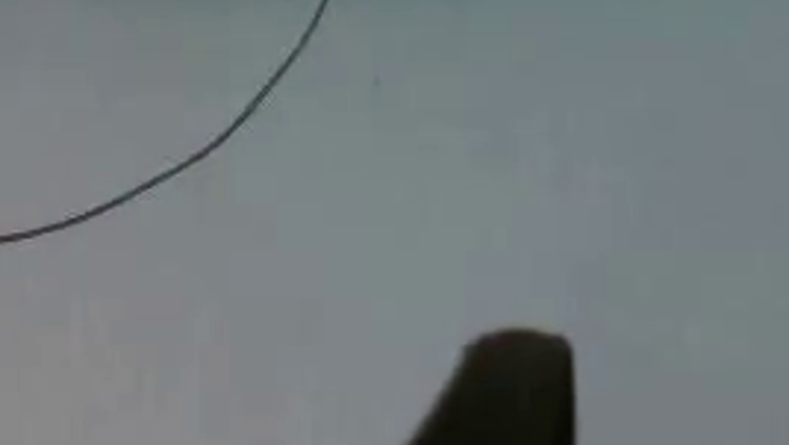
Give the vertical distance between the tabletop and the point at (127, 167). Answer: It's 0.0 centimeters up.
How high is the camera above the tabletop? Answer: The camera is at 36.8 centimeters.
